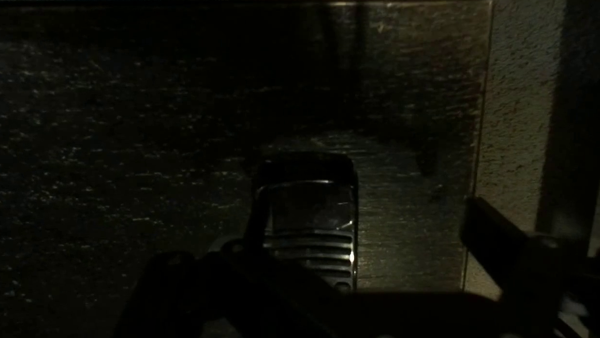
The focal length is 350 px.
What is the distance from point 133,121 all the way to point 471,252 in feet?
0.561

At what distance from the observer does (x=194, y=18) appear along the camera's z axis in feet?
0.551

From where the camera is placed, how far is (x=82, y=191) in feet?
0.617

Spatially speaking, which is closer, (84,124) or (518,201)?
(84,124)

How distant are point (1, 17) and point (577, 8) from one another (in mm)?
691

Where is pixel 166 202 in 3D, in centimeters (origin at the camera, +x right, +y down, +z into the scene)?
(-7.2, 1.8, 19.1)

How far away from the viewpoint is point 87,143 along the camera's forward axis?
0.182 metres

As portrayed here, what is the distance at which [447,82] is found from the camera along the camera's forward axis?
0.588 feet

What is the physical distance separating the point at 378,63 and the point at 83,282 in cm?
20.1

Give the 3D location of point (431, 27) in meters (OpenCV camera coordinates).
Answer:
(0.064, -0.069, 0.172)

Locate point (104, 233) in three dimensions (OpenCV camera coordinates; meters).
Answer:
(-0.107, 0.035, 0.195)

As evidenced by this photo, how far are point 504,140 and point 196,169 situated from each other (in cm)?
56.1

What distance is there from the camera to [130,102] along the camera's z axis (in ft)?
0.581

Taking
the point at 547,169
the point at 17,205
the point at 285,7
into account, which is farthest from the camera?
the point at 547,169

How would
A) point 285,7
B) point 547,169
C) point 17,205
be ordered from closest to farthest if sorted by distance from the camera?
point 285,7
point 17,205
point 547,169

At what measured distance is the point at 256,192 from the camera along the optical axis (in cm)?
18.2

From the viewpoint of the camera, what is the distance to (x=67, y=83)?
174 millimetres

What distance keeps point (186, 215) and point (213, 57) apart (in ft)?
0.277

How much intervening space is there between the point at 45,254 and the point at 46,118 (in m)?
0.076

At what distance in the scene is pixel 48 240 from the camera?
0.639 feet

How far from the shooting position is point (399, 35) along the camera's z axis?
0.566 ft

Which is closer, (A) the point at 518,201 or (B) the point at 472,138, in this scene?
(B) the point at 472,138

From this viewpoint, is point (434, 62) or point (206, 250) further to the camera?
point (206, 250)
